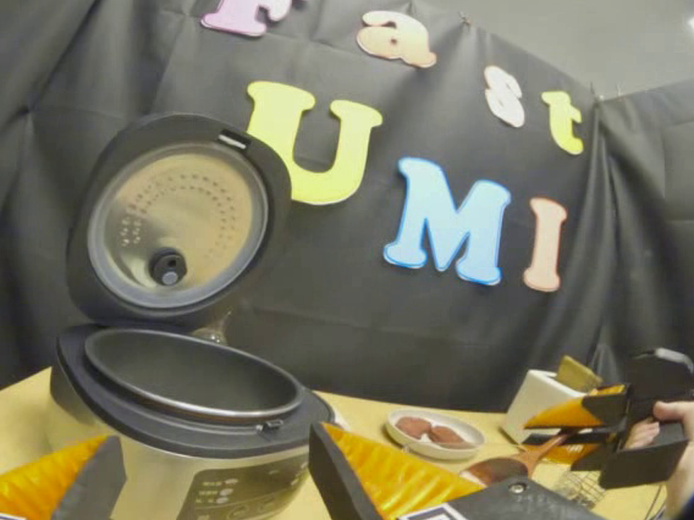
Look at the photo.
- camera proximity the spot at column 215, row 17 vs the spot at column 49, row 269: the spot at column 49, row 269
- the spot at column 188, row 75 depth from viewpoint: 84.2cm
- the spot at column 284, row 18 camera distance: 95.4cm
- nearer of the spot at column 519, row 73 and the spot at column 150, row 408: the spot at column 150, row 408
- depth reading for the spot at column 488, row 57: 121.0cm
